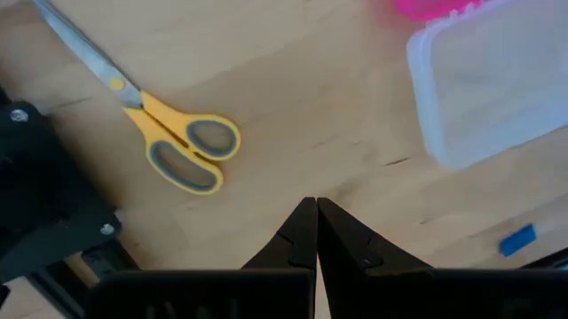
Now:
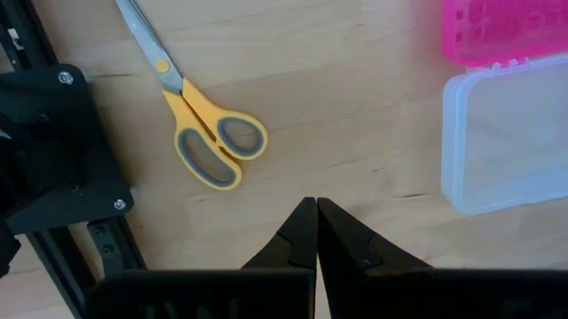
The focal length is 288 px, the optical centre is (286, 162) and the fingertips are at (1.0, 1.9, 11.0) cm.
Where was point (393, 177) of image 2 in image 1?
[375, 147]
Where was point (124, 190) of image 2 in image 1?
[109, 215]
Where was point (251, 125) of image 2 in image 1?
[220, 124]
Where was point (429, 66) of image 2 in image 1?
[388, 28]
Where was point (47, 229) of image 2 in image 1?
[44, 267]
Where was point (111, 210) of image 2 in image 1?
[100, 236]
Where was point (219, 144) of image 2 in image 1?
[193, 150]
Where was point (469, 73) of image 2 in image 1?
[428, 27]
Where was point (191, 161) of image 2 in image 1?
[168, 172]
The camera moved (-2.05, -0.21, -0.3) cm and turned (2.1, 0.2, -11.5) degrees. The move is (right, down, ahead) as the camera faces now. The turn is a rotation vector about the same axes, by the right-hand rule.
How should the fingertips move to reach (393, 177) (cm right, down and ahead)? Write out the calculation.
Same point in image 1: (375, 147)
Lens distortion: small
Corrected for the turn = (375, 147) rotated by (-2.1, -0.2, 11.5) degrees = (374, 175)
Parallax in x = 374 − 393 = -19 px
Pixels from centre = 374 − 286 = 88 px
Depth = (focal length × move right − pixels from centre × move ahead) ÷ parallax = (288 × (-2.05) − 88 × (-0.3)) ÷ (-19) = (-590.4 − (-26.4)) ÷ (-19) = -564 ÷ (-19) = 29.7 cm
Right of the camera = (x − centre x) × depth ÷ focal length = (393 − 286) × 29.7 ÷ 288 = 11.0 cm
Down from the camera = (y − centre y) × depth ÷ focal length = (177 − 162) × 29.7 ÷ 288 = 1.5 cm
From the fingertips = (right, down, depth) − fingertips = (11.0, 1.5, 29.7) − (1.0, 1.9, 11.0) = (10.0, -0.4, 18.7) cm
Between the fingers? no
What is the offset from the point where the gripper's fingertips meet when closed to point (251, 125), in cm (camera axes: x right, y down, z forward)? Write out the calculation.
Same point in image 1: (220, 124)
Lens distortion: small
Corrected for the turn = (220, 124) rotated by (-2.1, -0.2, 11.5) degrees = (227, 122)
Parallax in x = 227 − 251 = -24 px
Pixels from centre = 227 − 286 = -59 px
Depth = (focal length × move right − pixels from centre × move ahead) ÷ parallax = (288 × (-2.05) − (-59) × (-0.3)) ÷ (-24) = (-590.4 − 17.7) ÷ (-24) = -608.1 ÷ (-24) = 25.3 cm
Right of the camera = (x − centre x) × depth ÷ focal length = (251 − 286) × 25.3 ÷ 288 = -3.1 cm
Down from the camera = (y − centre y) × depth ÷ focal length = (125 − 162) × 25.3 ÷ 288 = -3.3 cm
From the fingertips = (right, down, depth) − fingertips = (-3.1, -3.3, 25.3) − (1.0, 1.9, 11.0) = (-4.1, -5.2, 14.3) cm
Between the fingers? no
